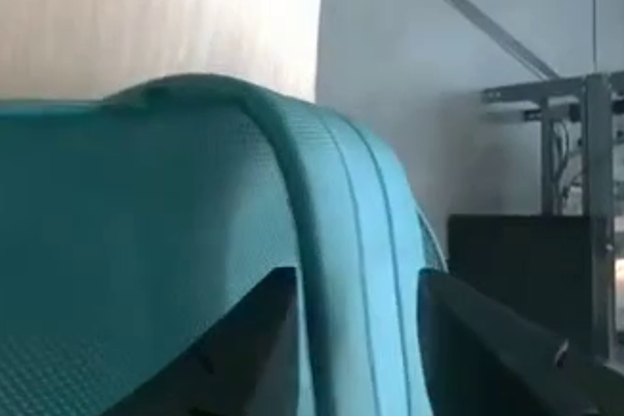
Q: Is the ribbed teal strap at (x=361, y=277) less than 3 cm from where the fingers end? (Y/N)
A: Y.
